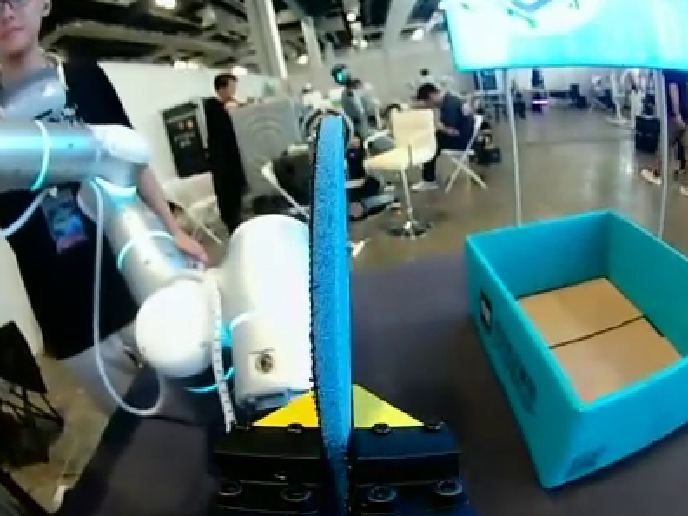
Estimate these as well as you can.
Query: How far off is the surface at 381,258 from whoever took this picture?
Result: ~269.3 centimetres
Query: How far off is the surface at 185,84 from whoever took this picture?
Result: ~483.1 centimetres
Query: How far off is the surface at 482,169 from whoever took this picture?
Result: ~426.2 centimetres
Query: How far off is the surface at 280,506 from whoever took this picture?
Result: ~6.5 centimetres
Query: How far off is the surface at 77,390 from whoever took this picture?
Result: ~177.9 centimetres
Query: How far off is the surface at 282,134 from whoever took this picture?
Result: ~297.1 centimetres
